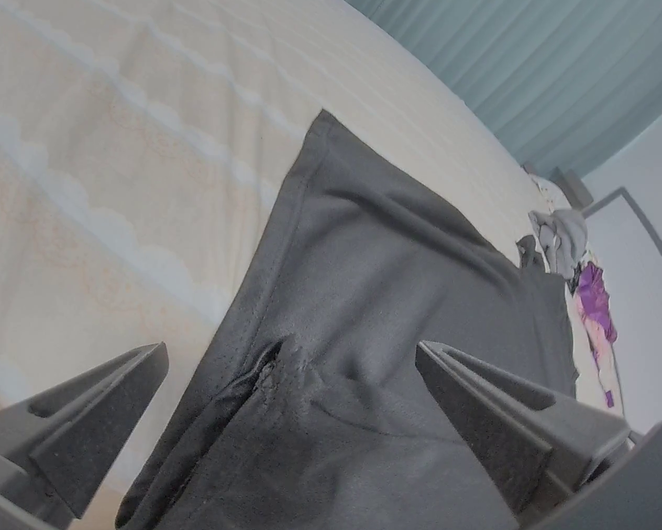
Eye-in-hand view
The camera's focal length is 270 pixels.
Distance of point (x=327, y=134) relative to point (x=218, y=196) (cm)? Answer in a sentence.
The estimated distance from point (x=327, y=134) to point (x=218, y=196) is 11.7 cm.
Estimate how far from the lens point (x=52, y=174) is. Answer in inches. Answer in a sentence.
The depth of point (x=52, y=174) is 3.1 in.
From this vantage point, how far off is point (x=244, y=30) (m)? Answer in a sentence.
Along the camera's viewing axis, point (x=244, y=30) is 0.224 m out.
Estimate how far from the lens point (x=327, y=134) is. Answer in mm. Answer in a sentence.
In this image, the depth of point (x=327, y=134) is roughly 206 mm.
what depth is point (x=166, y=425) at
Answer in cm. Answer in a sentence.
Along the camera's viewing axis, point (x=166, y=425) is 8.6 cm out.
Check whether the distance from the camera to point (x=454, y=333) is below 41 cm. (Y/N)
Y.
